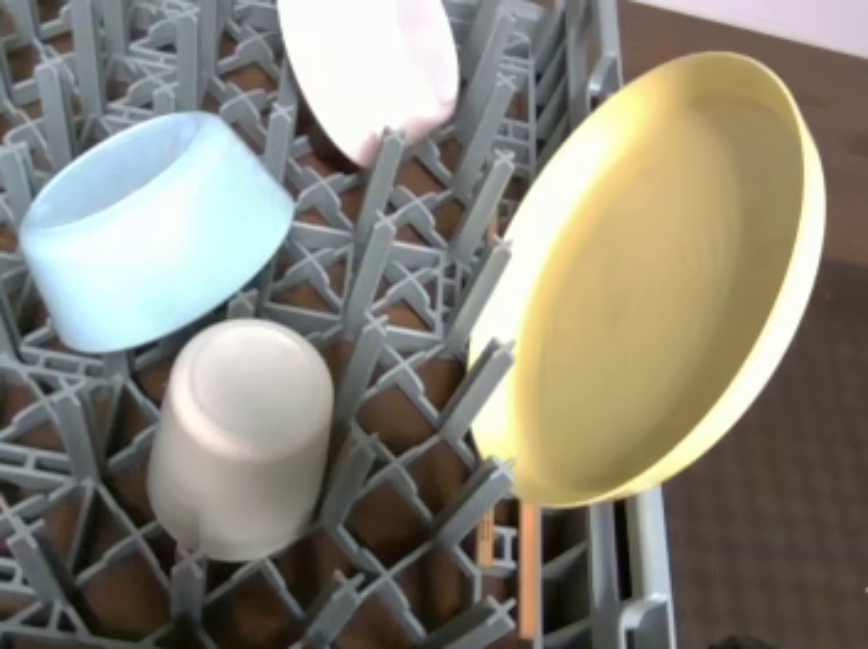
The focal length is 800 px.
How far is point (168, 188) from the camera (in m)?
0.293
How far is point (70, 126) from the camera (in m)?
0.390
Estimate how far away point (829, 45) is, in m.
0.611
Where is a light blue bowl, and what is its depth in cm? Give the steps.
Location: (156, 224)
Edges: (43, 297), (260, 161)
Apparent span = √((260 - 43)² + (297 - 161)²) = 256 px
Physical span ≈ 10.2 cm
Depth = focal length · physical span / apparent span = 800 · 10.2 / 256 = 31.9 cm
